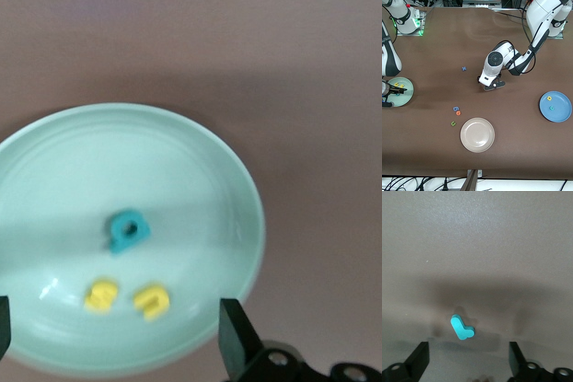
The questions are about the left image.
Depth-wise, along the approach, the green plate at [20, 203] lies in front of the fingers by 0.069 m.
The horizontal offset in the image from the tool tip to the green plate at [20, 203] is 0.066 m to the left.
